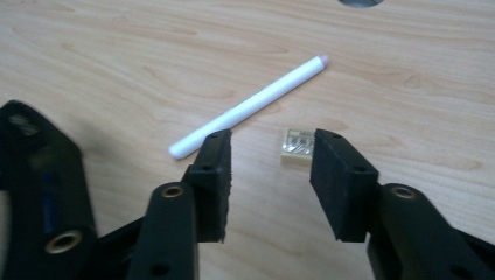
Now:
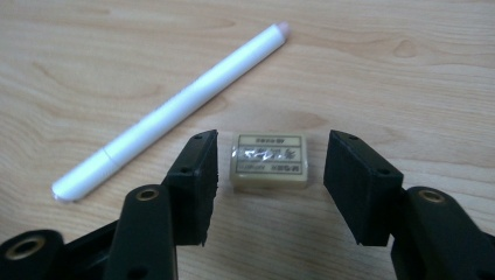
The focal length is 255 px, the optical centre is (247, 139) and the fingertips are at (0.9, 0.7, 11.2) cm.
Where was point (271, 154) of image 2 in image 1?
[308, 143]
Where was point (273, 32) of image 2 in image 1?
[316, 61]
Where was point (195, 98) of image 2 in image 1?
[257, 104]
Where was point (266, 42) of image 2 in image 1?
[311, 69]
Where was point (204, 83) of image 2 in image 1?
[264, 94]
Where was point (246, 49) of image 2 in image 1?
[296, 72]
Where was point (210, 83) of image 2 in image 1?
[268, 94]
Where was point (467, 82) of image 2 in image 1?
[454, 110]
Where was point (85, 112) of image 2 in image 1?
[182, 104]
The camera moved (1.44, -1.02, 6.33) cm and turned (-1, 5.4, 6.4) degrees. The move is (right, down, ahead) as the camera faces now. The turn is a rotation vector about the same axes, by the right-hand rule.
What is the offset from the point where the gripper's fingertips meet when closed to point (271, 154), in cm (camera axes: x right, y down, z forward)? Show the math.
Match in image 1: (308, 143)
Lens distortion: small
Corrected for the turn = (308, 143) rotated by (1, -5.4, -6.4) degrees = (283, 133)
Disparity in y = 133 − 154 = -21 px
Pixels from centre = 133 − 139 = -6 px
Depth = (focal length × move down − pixels from centre × move ahead) ÷ disparity = (255 × (-1.02) − (-6) × 6.33) ÷ (-21) = (-260.1 − (-37.98)) ÷ (-21) = -222.12 ÷ (-21) = 10.6 cm
Right of the camera = (x − centre x) × depth ÷ focal length = (271 − 247) × 10.6 ÷ 255 = 1.0 cm
Down from the camera = (y − centre y) × depth ÷ focal length = (154 − 139) × 10.6 ÷ 255 = 0.6 cm
Offset = (right, down, depth) − fingertips = (1.0, 0.6, 10.6) − (0.9, 0.7, 11.2) = (0.1, -0.1, -0.6) cm
Between the fingers? yes
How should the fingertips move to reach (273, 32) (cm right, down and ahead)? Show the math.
Match in image 1: (316, 61)
Lens distortion: small
Corrected for the turn = (316, 61) rotated by (1, -5.4, -6.4) degrees = (282, 52)
Disparity in y = 52 − 32 = 20 px
Pixels from centre = 52 − 139 = -87 px
Depth = (focal length × move down − pixels from centre × move ahead) ÷ disparity = (255 × (-1.02) − (-87) × 6.33) ÷ 20 = (-260.1 − (-550.71)) ÷ 20 = 290.61 ÷ 20 = 14.5 cm
Right of the camera = (x − centre x) × depth ÷ focal length = (273 − 247) × 14.5 ÷ 255 = 1.5 cm
Down from the camera = (y − centre y) × depth ÷ focal length = (32 − 139) × 14.5 ÷ 255 = -6.1 cm
Offset = (right, down, depth) − fingertips = (1.5, -6.1, 14.5) − (0.9, 0.7, 11.2) = (0.6, -6.8, 3.3) cm
Between the fingers? no
